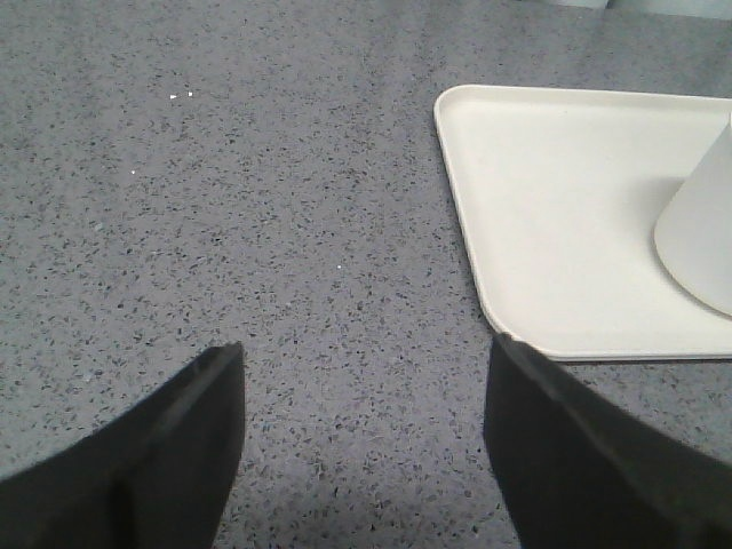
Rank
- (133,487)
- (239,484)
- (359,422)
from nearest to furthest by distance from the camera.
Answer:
(133,487), (239,484), (359,422)

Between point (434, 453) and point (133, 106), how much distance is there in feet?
0.920

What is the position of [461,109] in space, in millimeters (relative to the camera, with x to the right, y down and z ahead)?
(67, -100, 401)

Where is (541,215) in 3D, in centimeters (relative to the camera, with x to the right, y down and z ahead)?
(10.6, -2.0, 34.2)

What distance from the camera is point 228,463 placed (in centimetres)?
10.3

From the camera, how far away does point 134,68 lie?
389 millimetres

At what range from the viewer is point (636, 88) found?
0.451m

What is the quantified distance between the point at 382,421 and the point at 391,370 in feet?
0.084

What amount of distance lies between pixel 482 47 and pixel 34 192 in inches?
13.58

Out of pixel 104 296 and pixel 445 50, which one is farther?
pixel 445 50

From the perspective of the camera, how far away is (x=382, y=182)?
0.346 m

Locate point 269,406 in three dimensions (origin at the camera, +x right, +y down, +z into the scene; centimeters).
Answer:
(-4.3, 6.9, 24.6)

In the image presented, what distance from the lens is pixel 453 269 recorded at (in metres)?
0.308

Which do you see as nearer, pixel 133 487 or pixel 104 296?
pixel 133 487

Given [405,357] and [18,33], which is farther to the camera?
[18,33]

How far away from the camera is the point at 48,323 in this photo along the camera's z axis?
25.9 cm

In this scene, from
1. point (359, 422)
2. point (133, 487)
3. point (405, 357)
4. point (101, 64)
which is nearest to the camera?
point (133, 487)

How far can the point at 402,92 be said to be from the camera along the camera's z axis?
1.345ft

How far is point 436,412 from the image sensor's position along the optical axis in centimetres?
25.4

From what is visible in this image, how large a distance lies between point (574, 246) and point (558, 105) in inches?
5.39

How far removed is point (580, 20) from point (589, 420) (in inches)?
20.51

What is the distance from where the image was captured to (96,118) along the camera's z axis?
13.83 inches

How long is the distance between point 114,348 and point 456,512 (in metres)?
0.165
